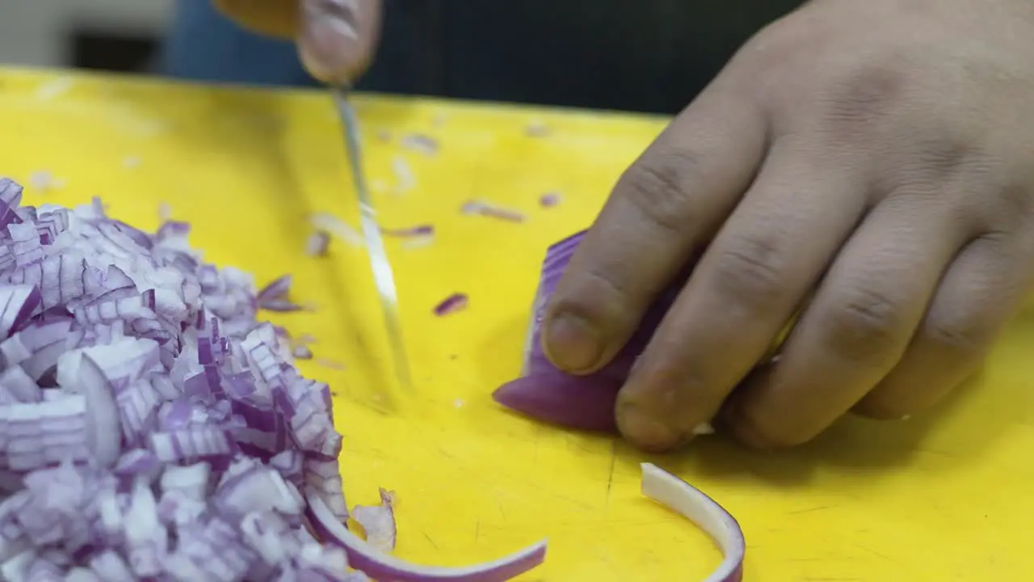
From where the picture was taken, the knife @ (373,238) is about 41 cm away.
